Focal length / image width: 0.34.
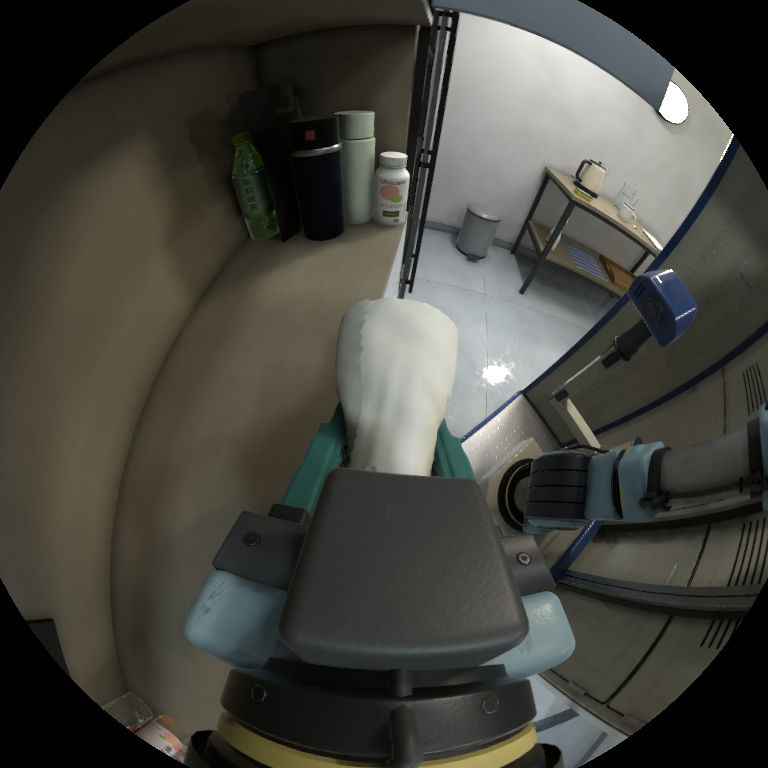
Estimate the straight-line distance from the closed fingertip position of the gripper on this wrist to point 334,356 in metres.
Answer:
0.160

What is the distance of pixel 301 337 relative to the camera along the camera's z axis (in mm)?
315

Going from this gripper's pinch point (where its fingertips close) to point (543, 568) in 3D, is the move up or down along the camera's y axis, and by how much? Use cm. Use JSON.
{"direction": "down", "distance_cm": 2.7}

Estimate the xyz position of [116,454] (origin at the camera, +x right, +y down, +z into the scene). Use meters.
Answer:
(-0.365, 0.096, 0.208)

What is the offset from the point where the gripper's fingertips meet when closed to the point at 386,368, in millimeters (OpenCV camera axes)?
(-3, -27, -46)

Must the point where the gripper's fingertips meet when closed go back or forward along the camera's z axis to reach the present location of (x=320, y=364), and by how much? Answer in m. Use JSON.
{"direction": "forward", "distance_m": 0.132}

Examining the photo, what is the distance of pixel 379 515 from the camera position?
0.037 meters

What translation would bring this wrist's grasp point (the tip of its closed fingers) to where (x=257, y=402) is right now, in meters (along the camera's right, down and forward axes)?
(-0.151, 0.002, 0.108)

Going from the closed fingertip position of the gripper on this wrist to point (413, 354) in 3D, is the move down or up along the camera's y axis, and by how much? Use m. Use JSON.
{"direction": "up", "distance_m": 0.034}

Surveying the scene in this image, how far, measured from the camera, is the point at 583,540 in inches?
11.71

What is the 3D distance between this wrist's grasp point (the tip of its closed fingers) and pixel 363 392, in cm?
5.1

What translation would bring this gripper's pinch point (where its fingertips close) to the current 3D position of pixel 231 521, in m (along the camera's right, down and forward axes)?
(-0.167, 0.128, 0.050)

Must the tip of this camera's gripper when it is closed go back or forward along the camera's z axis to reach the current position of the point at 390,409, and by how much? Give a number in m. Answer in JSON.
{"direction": "back", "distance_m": 0.054}

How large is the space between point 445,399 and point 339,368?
58mm

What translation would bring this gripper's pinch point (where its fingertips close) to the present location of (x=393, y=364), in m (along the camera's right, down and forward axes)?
(0.001, -0.029, -0.046)

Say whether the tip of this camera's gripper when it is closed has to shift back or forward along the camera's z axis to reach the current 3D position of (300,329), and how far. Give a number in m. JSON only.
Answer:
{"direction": "forward", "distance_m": 0.153}

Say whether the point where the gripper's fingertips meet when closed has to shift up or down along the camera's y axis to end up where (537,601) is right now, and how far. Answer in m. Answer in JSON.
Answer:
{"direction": "down", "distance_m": 0.028}

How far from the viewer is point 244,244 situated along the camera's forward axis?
40.4cm

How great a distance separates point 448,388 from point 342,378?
5.5 cm

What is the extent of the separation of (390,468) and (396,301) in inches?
3.54
